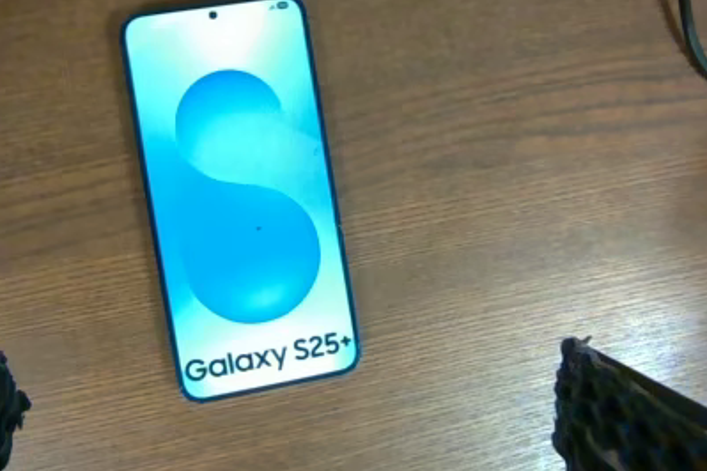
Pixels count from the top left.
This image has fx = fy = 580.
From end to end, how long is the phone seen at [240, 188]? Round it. 16 cm
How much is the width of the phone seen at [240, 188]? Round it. 7 cm
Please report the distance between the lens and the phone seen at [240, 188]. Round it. 23 cm
